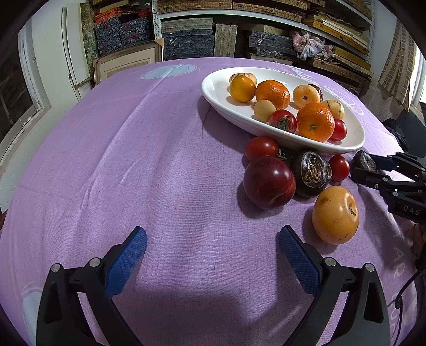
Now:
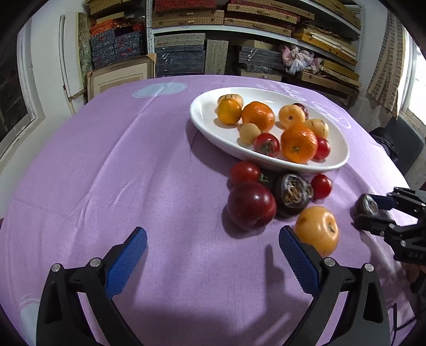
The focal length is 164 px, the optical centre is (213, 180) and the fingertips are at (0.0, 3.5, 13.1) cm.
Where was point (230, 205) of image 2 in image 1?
[246, 181]
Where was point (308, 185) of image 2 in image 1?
[327, 165]
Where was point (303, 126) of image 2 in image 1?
[320, 105]
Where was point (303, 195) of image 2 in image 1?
[322, 175]
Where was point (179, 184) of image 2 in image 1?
[190, 160]
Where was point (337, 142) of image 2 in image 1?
[352, 125]
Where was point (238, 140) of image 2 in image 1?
[253, 117]
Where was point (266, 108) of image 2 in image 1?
[281, 86]
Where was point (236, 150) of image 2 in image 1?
[252, 124]
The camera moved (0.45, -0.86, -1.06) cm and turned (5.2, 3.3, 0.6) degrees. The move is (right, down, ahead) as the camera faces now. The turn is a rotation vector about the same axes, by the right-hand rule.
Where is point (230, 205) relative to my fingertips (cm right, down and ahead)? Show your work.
In image 1: (246, 181)
Lens distortion: small
Without the rotation = (246, 181) rotated by (-5.2, -3.3, -0.6) degrees = (236, 196)
Parallax in y = 196 − 205 = -9 px, too small to triangulate
Depth by eye ≈ 12.6 cm
Right of the camera = (x − centre x) × depth ÷ focal length = (230 − 213) × 12.6 ÷ 164 = 1.3 cm
Down from the camera = (y − centre y) × depth ÷ focal length = (205 − 180) × 12.6 ÷ 164 = 1.9 cm
Offset = (right, down, depth) − fingertips = (1.3, 1.9, 12.6) − (0.0, 3.5, 13.1) = (1.3, -1.6, -0.5) cm
Between the fingers? maybe
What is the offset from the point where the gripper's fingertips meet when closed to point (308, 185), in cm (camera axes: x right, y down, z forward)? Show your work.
In image 1: (327, 165)
Lens distortion: too large to triangulate
Depth by eye ≈ 14.3 cm
Right of the camera ≈ 9.3 cm
Down from the camera ≈ 0.5 cm
Offset = (right, down, depth) − fingertips = (9.3, 0.5, 14.3) − (0.0, 3.5, 13.1) = (9.3, -3.0, 1.2) cm
Between the fingers? no
